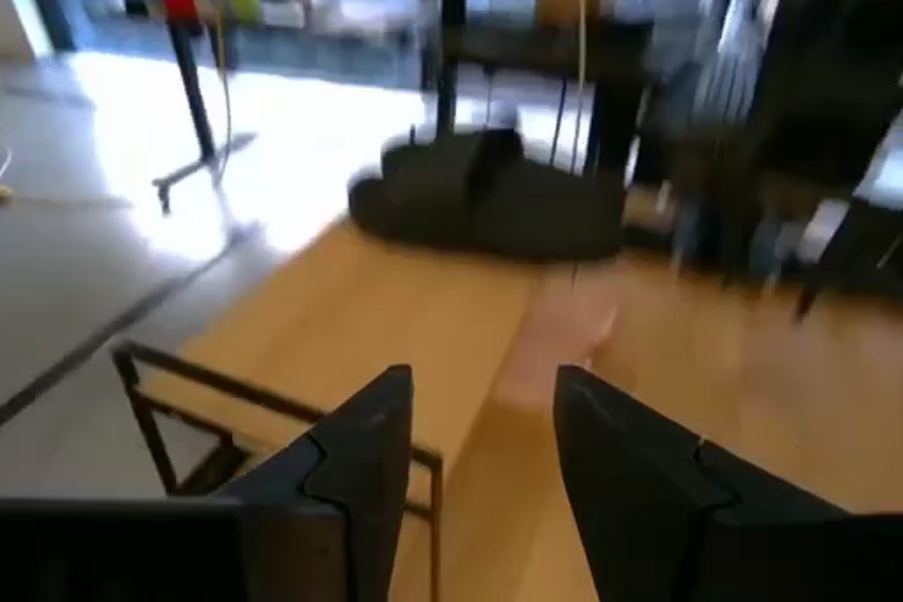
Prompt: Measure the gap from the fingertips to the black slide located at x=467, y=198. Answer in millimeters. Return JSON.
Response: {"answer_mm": 343}

